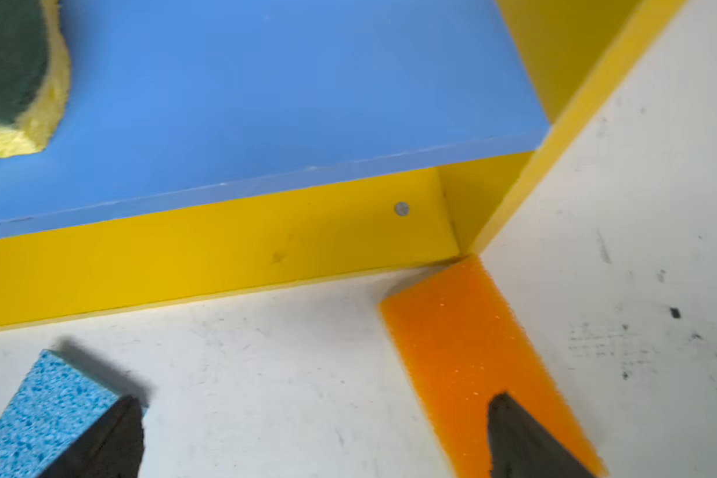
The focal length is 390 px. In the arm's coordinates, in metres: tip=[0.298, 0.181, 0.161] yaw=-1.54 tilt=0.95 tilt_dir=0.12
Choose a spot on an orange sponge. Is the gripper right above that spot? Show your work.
Orange sponge: at (477, 366)
Spot straight below the gripper: (344, 405)
Gap right in the picture ≈ 0.074 m
Gap up in the picture ≈ 0.017 m
Picture right, in the arm's axes = (cos(yaw), sin(yaw)) = (cos(-1.54), sin(-1.54)) = (0.031, -1.000)
Picture up, in the arm's axes = (-sin(yaw), cos(yaw)) = (1.000, 0.031)
Move = gap right × picture right + gap up × picture up = 0.074 × (0.031, -1.000) + 0.017 × (1.000, 0.031) = (0.019, -0.073) m
Goal = tip + move = (0.298, 0.181) + (0.019, -0.073) = (0.317, 0.108) m
Distance to move = √(0.019² + (-0.073)²) = 0.075 m
Lined up (within 0.02 m)? 0.075 ≥ 0.02, so no
